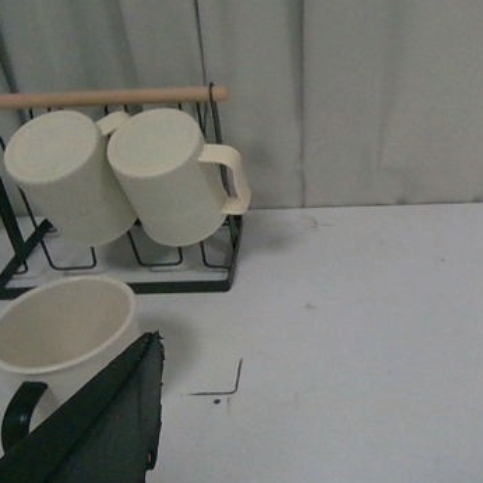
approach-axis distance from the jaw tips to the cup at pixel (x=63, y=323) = 0.23 m
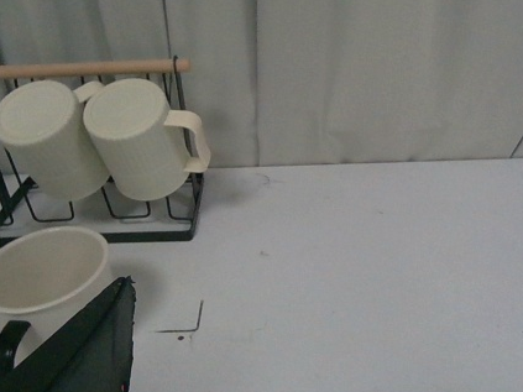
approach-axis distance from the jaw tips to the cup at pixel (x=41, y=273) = 0.23 m
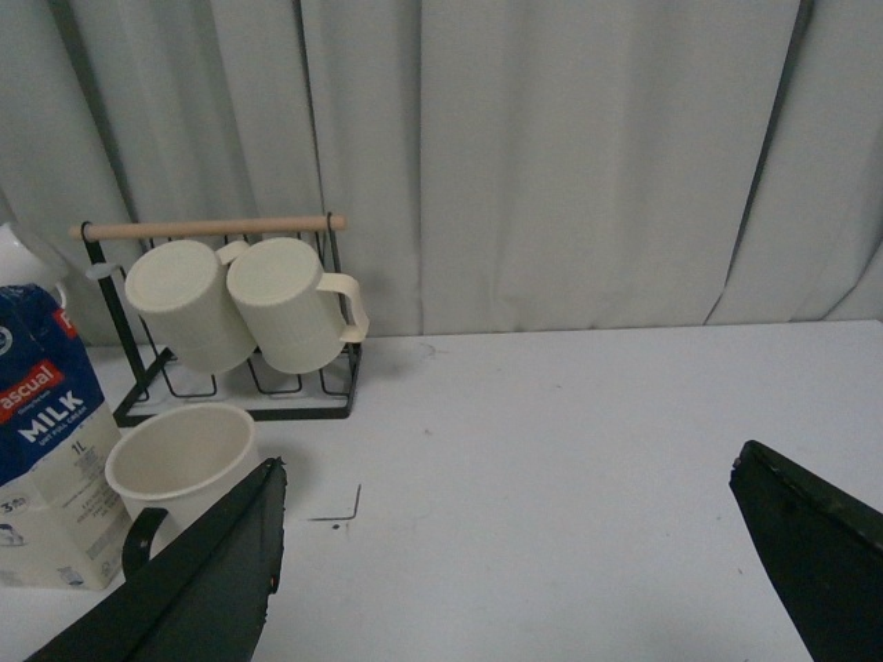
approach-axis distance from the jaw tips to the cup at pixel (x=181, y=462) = 0.23 m
